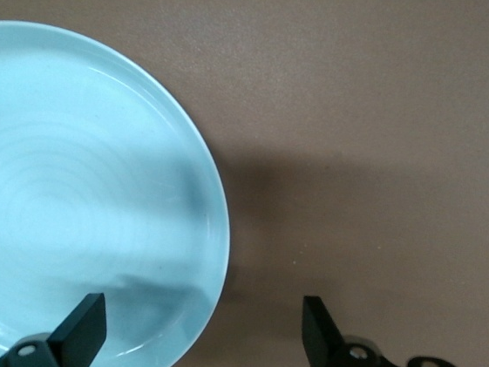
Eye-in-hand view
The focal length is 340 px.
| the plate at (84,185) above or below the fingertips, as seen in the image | above |
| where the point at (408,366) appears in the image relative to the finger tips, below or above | below |
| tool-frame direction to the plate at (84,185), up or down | up |
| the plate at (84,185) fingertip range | 8.4 centimeters |
